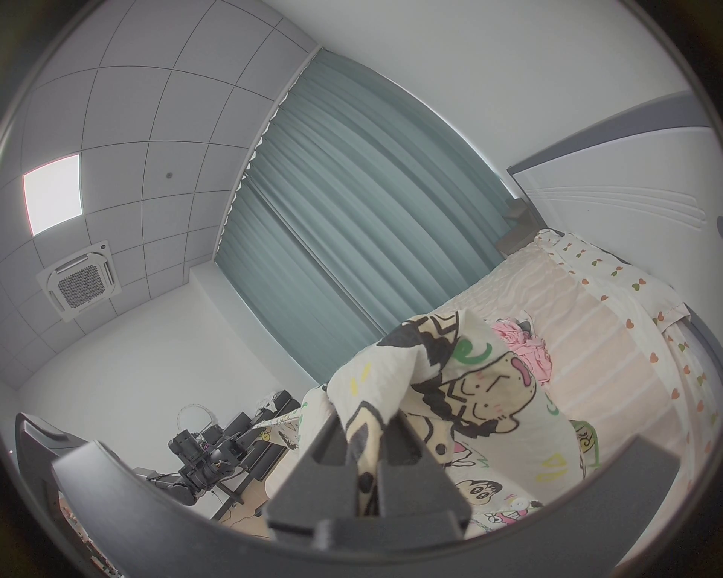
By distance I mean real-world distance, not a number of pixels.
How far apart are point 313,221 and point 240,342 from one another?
2.075 meters

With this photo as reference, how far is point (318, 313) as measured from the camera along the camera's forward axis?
232.0 cm

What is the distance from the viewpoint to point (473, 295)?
1131mm

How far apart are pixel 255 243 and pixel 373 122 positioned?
195.6 centimetres

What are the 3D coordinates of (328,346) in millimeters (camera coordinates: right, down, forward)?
(-427, 753, 2491)

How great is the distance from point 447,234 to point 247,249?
2.464 metres

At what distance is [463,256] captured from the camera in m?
1.485

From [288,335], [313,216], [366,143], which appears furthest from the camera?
[288,335]

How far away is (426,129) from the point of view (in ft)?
3.967

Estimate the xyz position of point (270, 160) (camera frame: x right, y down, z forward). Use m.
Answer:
(-0.999, -1.419, 1.793)

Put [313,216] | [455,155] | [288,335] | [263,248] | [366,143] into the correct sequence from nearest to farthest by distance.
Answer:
1. [455,155]
2. [366,143]
3. [313,216]
4. [263,248]
5. [288,335]

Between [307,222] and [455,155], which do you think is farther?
[307,222]

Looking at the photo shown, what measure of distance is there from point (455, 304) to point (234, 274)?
3089mm

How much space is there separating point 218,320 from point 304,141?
2743 millimetres

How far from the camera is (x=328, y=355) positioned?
2.560 metres

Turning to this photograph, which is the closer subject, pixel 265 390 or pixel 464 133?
pixel 464 133

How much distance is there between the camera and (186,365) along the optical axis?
6.755 feet

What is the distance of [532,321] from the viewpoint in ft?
1.656

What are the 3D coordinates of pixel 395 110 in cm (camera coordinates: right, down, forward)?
(28.2, -144.3, 121.7)

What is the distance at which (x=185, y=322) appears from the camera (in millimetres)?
2342

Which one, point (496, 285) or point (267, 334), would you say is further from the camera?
point (267, 334)

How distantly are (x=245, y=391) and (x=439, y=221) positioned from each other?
3.211 metres

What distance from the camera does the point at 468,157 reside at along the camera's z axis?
46.68 inches
